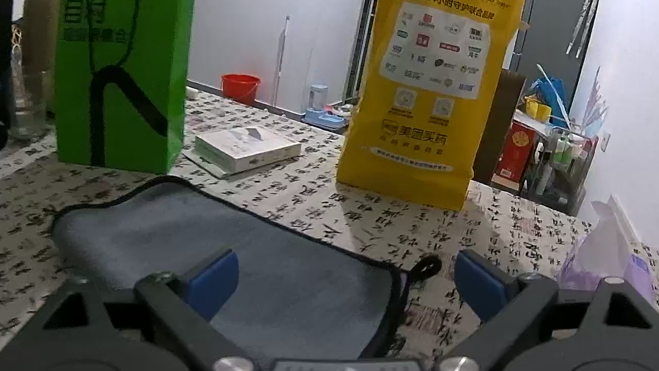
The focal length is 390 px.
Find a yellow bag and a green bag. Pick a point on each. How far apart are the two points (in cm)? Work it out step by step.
Yellow bag: pixel (445, 27), depth ≈ 40.0 cm
Green bag: pixel (121, 64), depth ≈ 38.9 cm
Gap in the image plane ≈ 38.0 cm
Depth gap = 40.0 - 38.9 = 1.1 cm
Distance = √(gap in the image plane² + depth gap²) = √(38.0² + 1.1²) = 38.0 cm
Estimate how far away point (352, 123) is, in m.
0.503
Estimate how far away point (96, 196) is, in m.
0.367
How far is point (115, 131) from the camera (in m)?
0.417
